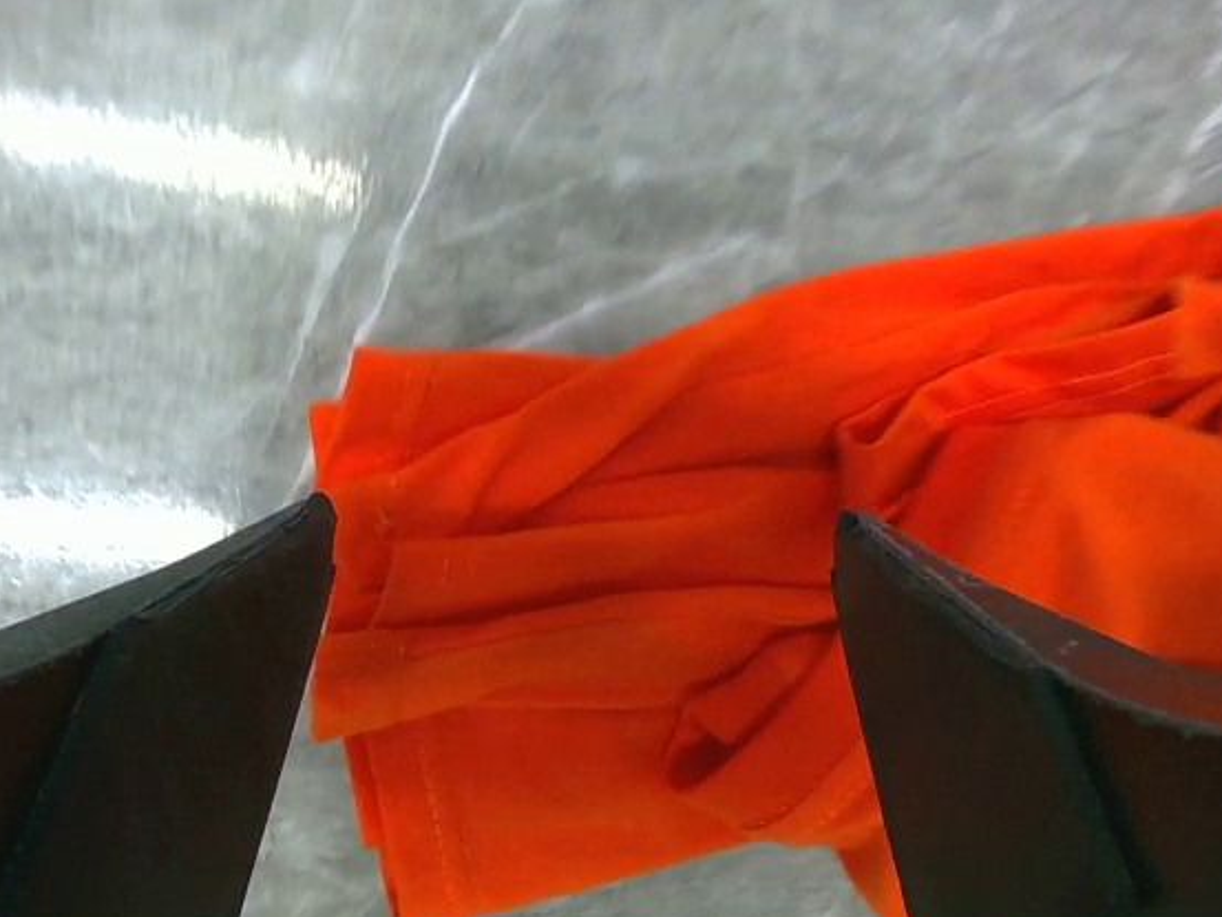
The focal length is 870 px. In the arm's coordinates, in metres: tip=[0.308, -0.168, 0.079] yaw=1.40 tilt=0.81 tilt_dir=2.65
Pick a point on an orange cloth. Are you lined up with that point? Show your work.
Orange cloth: pixel (582, 683)
Spot straight below the gripper: (522, 475)
Offset right in the image ~ 0.014 m
Offset up in the image ~ -0.050 m
Image right, in the arm's axes = (cos(yaw), sin(yaw)) = (cos(1.40), sin(1.40)) = (0.170, 0.985)
Image up, in the arm's axes = (-sin(yaw), cos(yaw)) = (-0.985, 0.170)
Move = offset right * image right + offset up * image up = 0.014 * (0.170, 0.985) + (-0.050) * (-0.985, 0.170) = (0.052, 0.005) m
Target = tip + move = (0.308, -0.168) + (0.052, 0.005) = (0.360, -0.163) m
Length of the move = sqrt(0.052**2 + 0.005**2) = 0.052 m
Lined up (within 0.02 m)? 0.052 >= 0.02, so no
